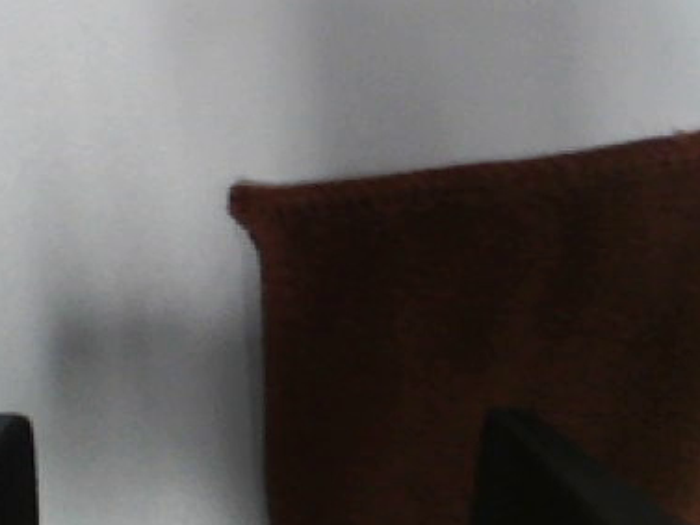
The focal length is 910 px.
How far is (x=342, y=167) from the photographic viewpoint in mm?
156

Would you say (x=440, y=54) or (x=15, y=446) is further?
(x=440, y=54)

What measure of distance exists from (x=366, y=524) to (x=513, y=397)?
33 millimetres

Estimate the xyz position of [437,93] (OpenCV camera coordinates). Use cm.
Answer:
(1.5, -2.9, 15.6)

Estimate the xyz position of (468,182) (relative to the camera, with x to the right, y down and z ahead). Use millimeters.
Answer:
(20, -14, 157)

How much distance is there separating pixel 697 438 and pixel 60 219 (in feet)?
0.372

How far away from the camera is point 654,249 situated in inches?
6.30

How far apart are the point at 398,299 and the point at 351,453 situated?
28mm

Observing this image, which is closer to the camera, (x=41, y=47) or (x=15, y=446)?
(x=15, y=446)

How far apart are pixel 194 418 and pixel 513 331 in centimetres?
5.6

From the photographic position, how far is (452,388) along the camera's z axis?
159 millimetres

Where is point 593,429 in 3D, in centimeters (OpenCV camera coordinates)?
(4.1, 2.8, 16.1)

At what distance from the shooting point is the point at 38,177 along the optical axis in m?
0.153

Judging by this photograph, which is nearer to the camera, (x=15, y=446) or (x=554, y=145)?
(x=15, y=446)

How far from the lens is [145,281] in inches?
6.10

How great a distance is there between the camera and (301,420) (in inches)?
6.19

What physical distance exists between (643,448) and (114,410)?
0.090 metres

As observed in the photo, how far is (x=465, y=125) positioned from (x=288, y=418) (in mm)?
58

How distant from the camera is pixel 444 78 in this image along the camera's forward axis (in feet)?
0.513

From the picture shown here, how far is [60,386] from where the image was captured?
15.5 centimetres

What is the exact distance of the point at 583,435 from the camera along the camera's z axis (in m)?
0.161
